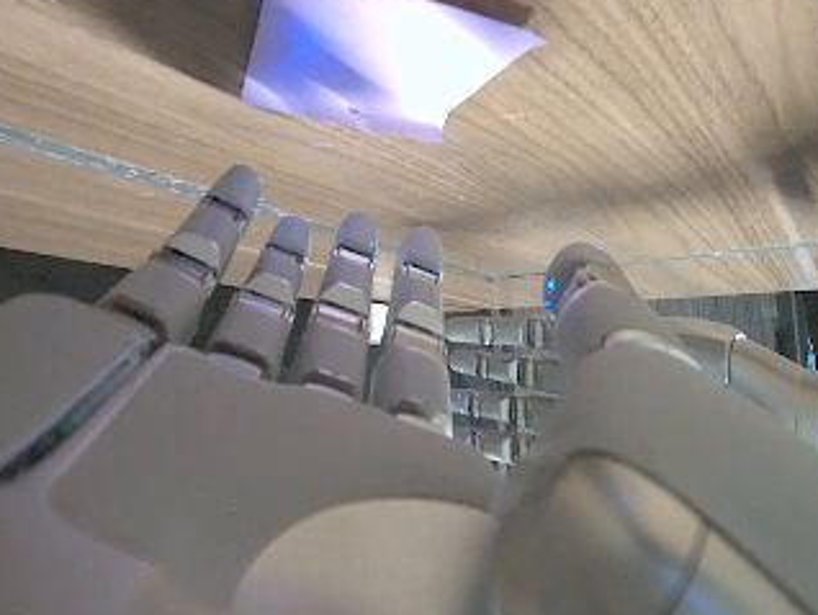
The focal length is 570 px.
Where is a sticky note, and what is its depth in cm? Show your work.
Pixel: (374, 45)
Endpoints: (256, 20), (485, 81)
Size in pixels = sqrt((485 - 256)**2 + (81 - 20)**2) = 237 px
Physical size ~ 7.5 cm
Depth = focal length * physical size / size in pixels = 570 * 7.5 / 237 = 18.0 cm
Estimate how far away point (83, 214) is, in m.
0.356
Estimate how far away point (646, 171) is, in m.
0.258
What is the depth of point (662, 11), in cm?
15.4
